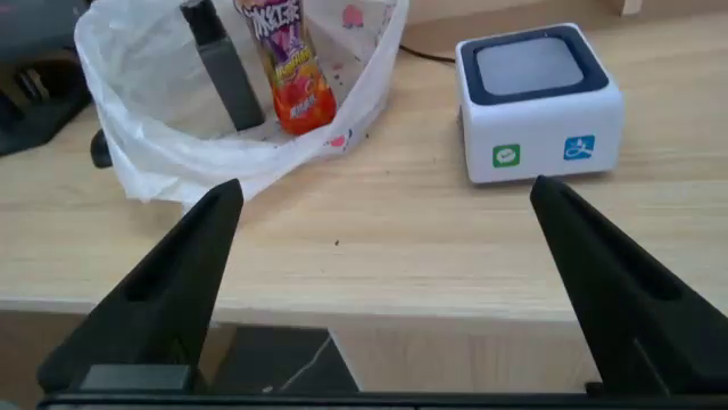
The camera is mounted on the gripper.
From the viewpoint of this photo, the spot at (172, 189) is 0.305 m away.
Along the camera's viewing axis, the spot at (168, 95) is 0.429 m out.
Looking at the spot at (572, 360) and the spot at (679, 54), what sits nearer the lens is the spot at (572, 360).
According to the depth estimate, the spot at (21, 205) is 0.415 m from the camera.
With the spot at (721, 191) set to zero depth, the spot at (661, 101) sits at 0.073 m.
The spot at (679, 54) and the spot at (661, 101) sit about 0.088 m from each other.
